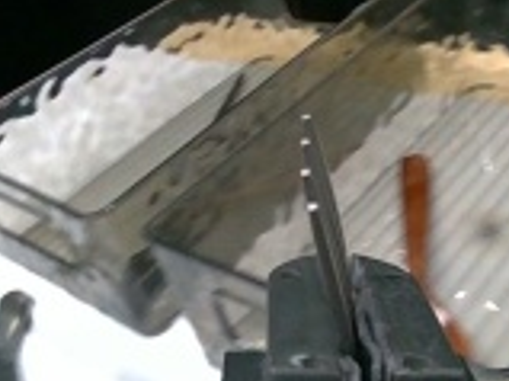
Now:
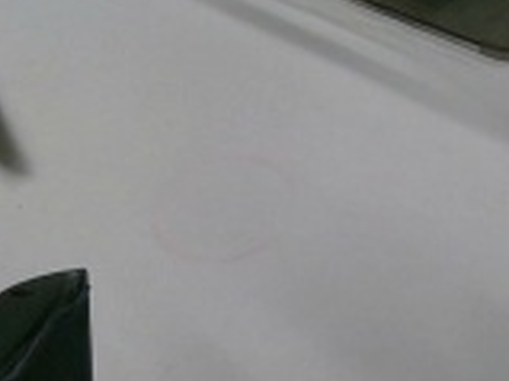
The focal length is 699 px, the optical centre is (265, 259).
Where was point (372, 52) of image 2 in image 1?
out of view
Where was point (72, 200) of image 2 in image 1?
out of view
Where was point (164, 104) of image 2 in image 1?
out of view
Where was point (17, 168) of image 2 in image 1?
out of view
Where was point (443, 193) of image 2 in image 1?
out of view
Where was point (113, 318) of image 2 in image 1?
out of view
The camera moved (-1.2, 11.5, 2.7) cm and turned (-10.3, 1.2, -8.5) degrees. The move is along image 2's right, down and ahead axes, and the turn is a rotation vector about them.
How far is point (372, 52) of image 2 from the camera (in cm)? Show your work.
Match in image 1: out of view, so can't triangulate
Estimated depth ≈ 22.6 cm
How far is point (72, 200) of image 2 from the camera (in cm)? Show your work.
Match in image 1: out of view, so can't triangulate
Estimated depth ≈ 20.0 cm
